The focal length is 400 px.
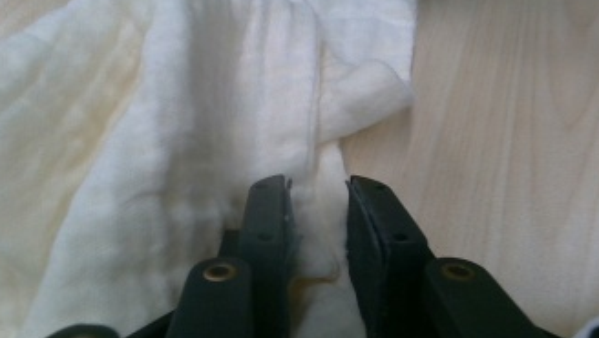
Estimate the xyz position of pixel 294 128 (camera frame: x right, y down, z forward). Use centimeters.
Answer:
(-0.1, -1.0, 9.9)

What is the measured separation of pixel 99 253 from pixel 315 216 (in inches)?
1.88

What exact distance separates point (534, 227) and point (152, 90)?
111 mm

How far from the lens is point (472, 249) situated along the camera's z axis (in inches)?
4.50

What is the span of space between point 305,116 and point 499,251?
2.68 inches

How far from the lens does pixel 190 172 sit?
0.086 m

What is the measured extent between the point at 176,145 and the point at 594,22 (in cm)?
15.7

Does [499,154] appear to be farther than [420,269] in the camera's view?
Yes

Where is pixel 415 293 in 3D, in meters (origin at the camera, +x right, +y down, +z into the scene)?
(0.021, 0.023, 0.074)

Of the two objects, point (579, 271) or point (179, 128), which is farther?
point (579, 271)

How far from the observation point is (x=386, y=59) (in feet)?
0.455

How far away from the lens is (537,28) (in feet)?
0.487

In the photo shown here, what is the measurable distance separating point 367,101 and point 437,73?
0.135 ft

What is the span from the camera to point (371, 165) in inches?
4.87

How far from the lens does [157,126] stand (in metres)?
0.080

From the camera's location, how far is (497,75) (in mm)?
139

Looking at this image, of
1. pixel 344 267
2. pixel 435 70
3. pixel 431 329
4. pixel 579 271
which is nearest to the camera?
pixel 431 329

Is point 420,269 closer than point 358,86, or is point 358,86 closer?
point 420,269

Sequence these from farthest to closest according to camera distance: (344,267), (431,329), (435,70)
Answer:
(435,70) > (344,267) > (431,329)

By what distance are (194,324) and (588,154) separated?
0.131m

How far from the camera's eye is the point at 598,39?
0.147m

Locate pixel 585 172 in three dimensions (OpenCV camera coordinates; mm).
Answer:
(88, 1, 126)

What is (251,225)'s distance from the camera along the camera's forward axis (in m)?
0.079
